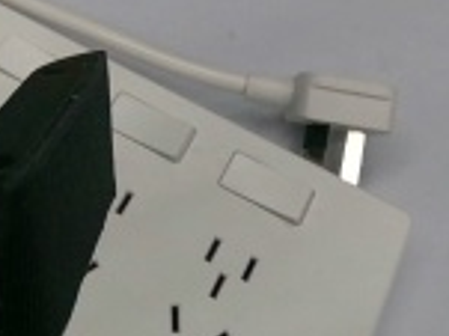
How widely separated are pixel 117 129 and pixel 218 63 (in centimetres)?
5.8

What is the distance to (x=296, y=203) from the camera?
21.0 centimetres

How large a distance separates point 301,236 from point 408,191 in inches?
2.26

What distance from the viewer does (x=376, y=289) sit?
0.673ft

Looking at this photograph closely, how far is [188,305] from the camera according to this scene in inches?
7.81

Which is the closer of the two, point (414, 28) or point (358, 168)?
point (358, 168)

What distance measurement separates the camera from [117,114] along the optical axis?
216 millimetres

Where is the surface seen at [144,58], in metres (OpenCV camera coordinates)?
(-0.029, -0.040, 0.233)

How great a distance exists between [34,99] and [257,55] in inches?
6.85

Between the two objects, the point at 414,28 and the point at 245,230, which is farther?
the point at 414,28

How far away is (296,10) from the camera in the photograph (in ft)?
0.876

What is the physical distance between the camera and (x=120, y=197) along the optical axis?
0.207 metres

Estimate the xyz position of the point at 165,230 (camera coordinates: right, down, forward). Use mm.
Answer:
(-18, 19, 205)

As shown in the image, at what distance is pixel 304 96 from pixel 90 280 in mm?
90

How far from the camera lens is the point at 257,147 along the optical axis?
0.216 metres

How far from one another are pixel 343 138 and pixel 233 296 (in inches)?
2.61

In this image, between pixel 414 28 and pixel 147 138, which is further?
pixel 414 28

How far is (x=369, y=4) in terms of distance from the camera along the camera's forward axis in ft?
0.892

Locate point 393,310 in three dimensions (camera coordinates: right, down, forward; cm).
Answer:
(5.9, 4.9, 22.8)

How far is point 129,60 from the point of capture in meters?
0.245

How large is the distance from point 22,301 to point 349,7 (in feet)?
0.733
